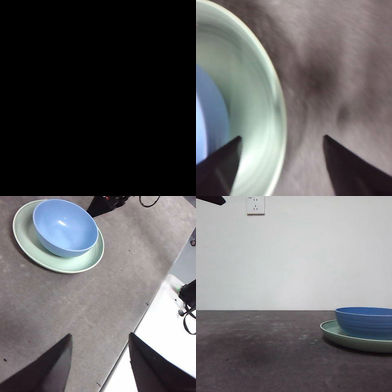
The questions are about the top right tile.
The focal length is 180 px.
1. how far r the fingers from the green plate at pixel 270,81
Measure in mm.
Around 49 mm
